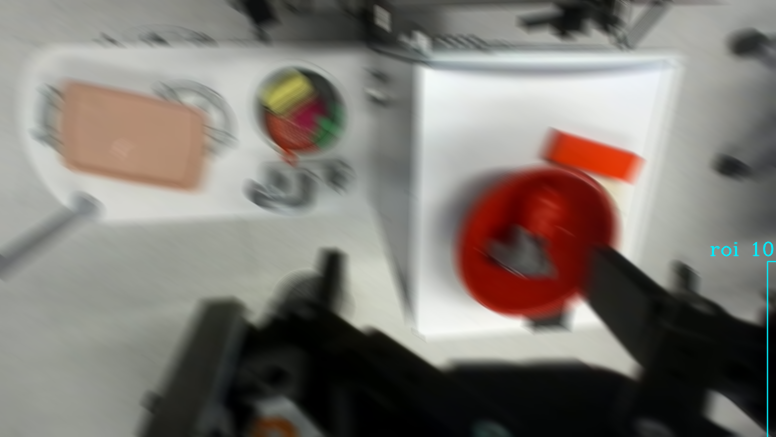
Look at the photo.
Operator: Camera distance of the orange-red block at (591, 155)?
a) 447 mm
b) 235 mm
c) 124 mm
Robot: a
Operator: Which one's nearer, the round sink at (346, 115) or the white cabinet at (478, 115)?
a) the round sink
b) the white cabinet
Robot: b
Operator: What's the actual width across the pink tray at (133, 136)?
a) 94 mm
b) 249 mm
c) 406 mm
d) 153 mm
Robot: d
